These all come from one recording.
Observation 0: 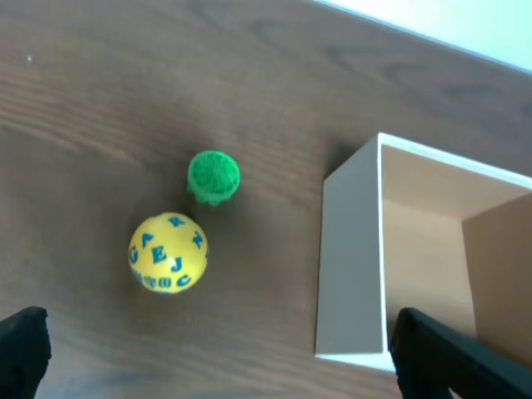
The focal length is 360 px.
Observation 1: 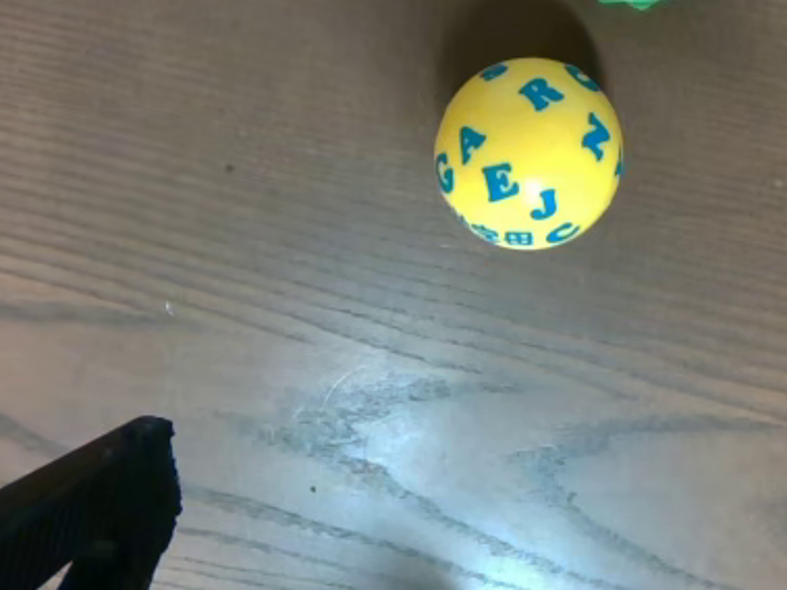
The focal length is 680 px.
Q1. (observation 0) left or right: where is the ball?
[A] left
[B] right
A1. A

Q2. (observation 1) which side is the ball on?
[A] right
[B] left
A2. A

